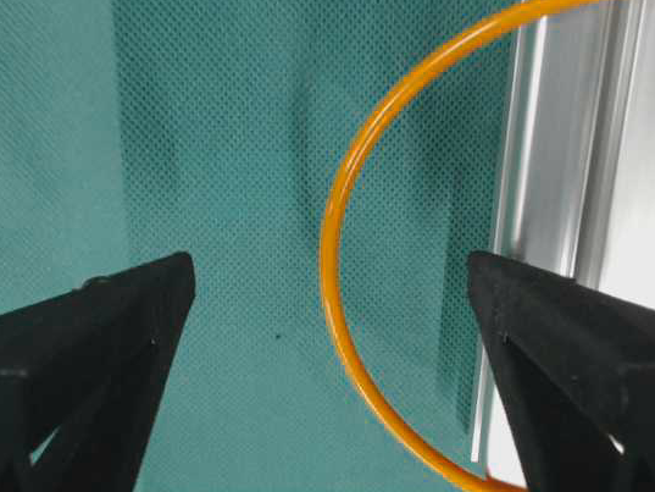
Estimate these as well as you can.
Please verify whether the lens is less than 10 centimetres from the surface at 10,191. no
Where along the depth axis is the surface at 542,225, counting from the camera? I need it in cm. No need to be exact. 16 centimetres
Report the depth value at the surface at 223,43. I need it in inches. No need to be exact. 7 inches
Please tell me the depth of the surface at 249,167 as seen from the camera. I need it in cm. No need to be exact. 20 centimetres
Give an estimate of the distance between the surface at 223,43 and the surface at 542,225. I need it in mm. 84 millimetres
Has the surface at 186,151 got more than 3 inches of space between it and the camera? yes
